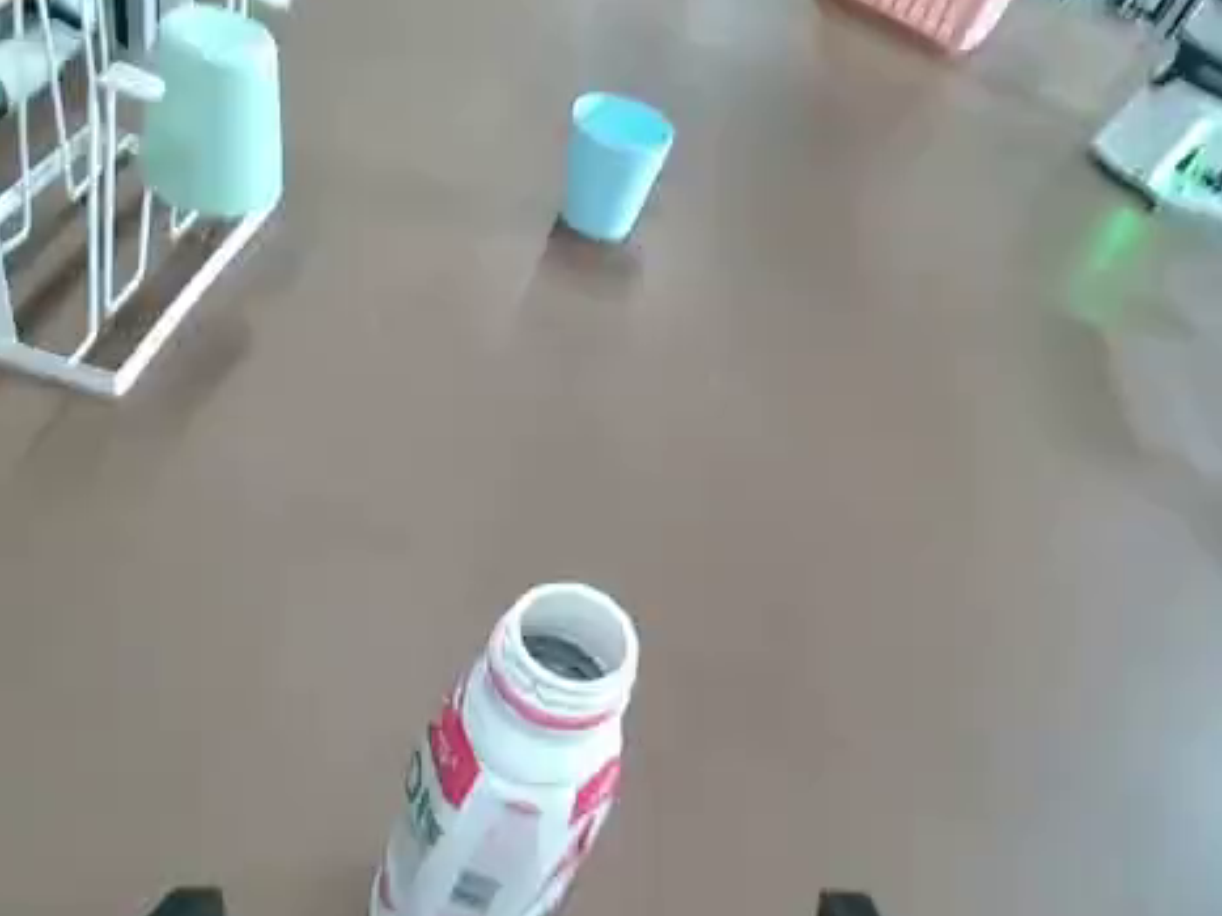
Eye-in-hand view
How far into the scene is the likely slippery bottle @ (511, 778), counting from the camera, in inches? It's about 11.1 in away.
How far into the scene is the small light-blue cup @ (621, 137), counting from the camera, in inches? It's about 30.6 in away.
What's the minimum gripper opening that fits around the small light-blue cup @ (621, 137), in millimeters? roughly 67 mm
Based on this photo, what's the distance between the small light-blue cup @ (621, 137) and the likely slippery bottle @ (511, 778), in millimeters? Best guess: 634 mm.
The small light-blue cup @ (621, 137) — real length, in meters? Maybe 0.107 m.
